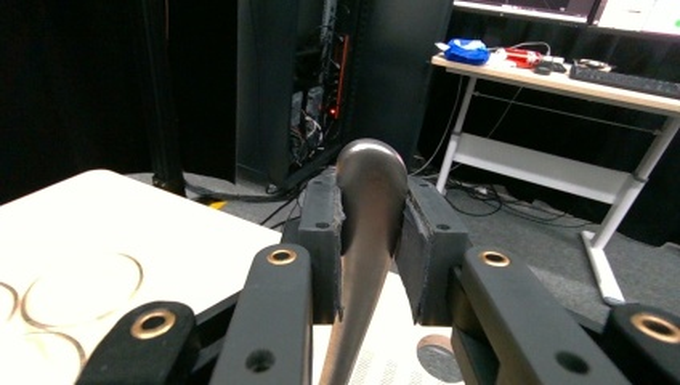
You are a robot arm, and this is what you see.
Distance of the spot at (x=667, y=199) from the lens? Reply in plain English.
I'd say 5.2 feet.
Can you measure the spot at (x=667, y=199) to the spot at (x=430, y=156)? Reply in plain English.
Estimated: 3.5 feet.
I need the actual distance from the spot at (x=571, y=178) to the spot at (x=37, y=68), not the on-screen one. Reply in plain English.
6.5 feet or so.
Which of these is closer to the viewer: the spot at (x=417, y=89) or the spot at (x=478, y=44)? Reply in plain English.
It looks like the spot at (x=478, y=44) is nearer.
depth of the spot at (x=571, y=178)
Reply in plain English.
That's 5.0 feet.
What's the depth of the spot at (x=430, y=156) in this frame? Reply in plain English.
Estimated at 6.3 feet.
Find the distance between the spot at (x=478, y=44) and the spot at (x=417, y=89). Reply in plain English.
About 1.0 feet apart.
